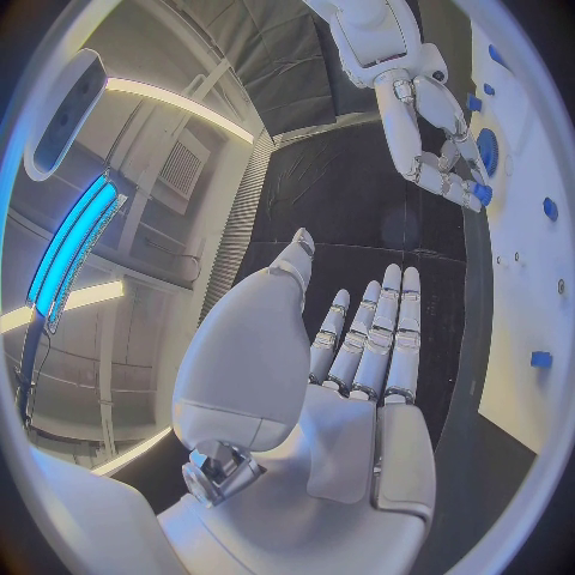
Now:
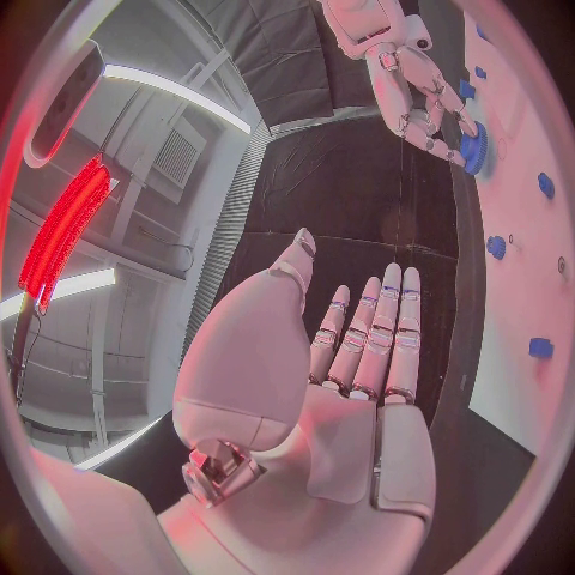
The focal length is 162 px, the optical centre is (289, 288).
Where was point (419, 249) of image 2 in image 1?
[427, 254]
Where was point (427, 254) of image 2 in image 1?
[433, 258]
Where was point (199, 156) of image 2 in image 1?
[203, 167]
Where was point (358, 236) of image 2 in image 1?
[365, 243]
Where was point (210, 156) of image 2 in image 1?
[214, 166]
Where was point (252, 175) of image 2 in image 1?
[257, 185]
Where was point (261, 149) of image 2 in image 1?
[265, 158]
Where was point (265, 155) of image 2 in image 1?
[269, 164]
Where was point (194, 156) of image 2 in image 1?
[199, 166]
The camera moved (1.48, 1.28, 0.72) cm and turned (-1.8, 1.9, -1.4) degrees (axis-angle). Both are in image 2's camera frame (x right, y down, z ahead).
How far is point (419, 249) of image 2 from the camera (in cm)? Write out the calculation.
Same point in image 1: (427, 254)
Lens distortion: too large to triangulate
Depth by eye ≈ 59.1 cm
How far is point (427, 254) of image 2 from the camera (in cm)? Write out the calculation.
Same point in image 1: (433, 258)
Lens distortion: too large to triangulate
Depth by eye ≈ 56.8 cm
